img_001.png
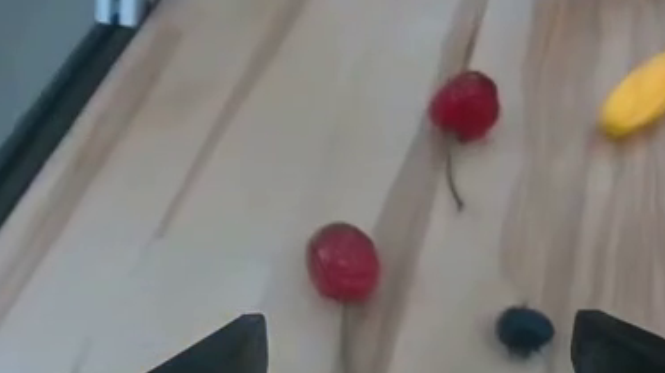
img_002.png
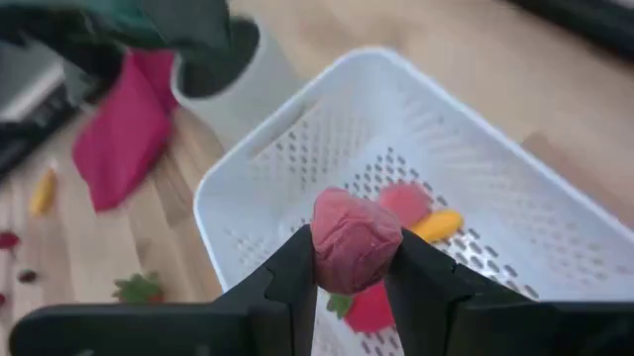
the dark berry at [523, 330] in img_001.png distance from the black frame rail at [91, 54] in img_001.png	20.8cm
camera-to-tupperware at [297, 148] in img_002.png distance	22.2cm
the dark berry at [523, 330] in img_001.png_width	1.4cm
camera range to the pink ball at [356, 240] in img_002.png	8.5cm
